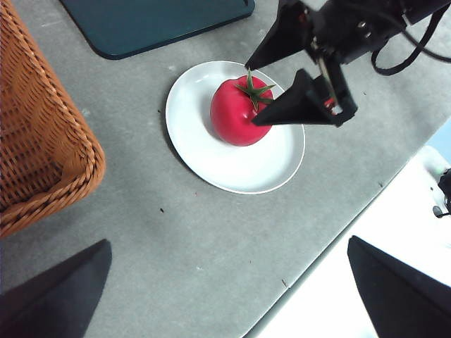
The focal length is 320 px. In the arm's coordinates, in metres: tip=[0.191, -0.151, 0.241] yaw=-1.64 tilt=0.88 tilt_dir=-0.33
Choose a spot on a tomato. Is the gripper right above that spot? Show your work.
Tomato: pixel (240, 98)
Going straight down, the gripper lands at: (163, 302)
Offset right in the picture ≈ 0.056 m
Offset up in the picture ≈ 0.203 m
Picture right, in the arm's axes = (cos(yaw), sin(yaw)) = (cos(-1.64), sin(-1.64)) = (-0.069, -0.998)
Picture up, in the arm's axes = (-sin(yaw), cos(yaw)) = (0.998, -0.069)
Move = offset right × picture right + offset up × picture up = 0.056 × (-0.069, -0.998) + 0.203 × (0.998, -0.069) = (0.199, -0.070) m
Goal = tip + move = (0.191, -0.151) + (0.199, -0.070) = (0.390, -0.221) m
Distance to move = √(0.199² + (-0.070)²) = 0.211 m
Lined up (within 0.02 m)? 0.211 ≥ 0.02, so no
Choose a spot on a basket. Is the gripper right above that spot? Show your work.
Basket: pixel (52, 158)
Going straight down, the gripper lands at: (163, 302)
Offset right in the picture ≈ -0.122 m
Offset up in the picture ≈ 0.126 m
Picture right, in the arm's axes = (cos(yaw), sin(yaw)) = (cos(-1.64), sin(-1.64)) = (-0.069, -0.998)
Picture up, in the arm's axes = (-sin(yaw), cos(yaw)) = (0.998, -0.069)
Move = offset right × picture right + offset up × picture up = -0.122 × (-0.069, -0.998) + 0.126 × (0.998, -0.069) = (0.134, 0.113) m
Goal = tip + move = (0.191, -0.151) + (0.134, 0.113) = (0.325, -0.038) m
Distance to move = √(0.134² + 0.113²) = 0.175 m
Lined up (within 0.02 m)? 0.175 ≥ 0.02, so no
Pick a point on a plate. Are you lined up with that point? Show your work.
Plate: pixel (257, 168)
Going straight down, the gripper lands at: (163, 302)
Offset right in the picture ≈ 0.101 m
Offset up in the picture ≈ 0.157 m
Picture right, in the arm's axes = (cos(yaw), sin(yaw)) = (cos(-1.64), sin(-1.64)) = (-0.069, -0.998)
Picture up, in the arm's axes = (-sin(yaw), cos(yaw)) = (0.998, -0.069)
Move = offset right × picture right + offset up × picture up = 0.101 × (-0.069, -0.998) + 0.157 × (0.998, -0.069) = (0.150, -0.112) m
Goal = tip + move = (0.191, -0.151) + (0.150, -0.112) = (0.341, -0.263) m
Distance to move = √(0.150² + (-0.112)²) = 0.187 m
Lined up (within 0.02 m)? 0.187 ≥ 0.02, so no
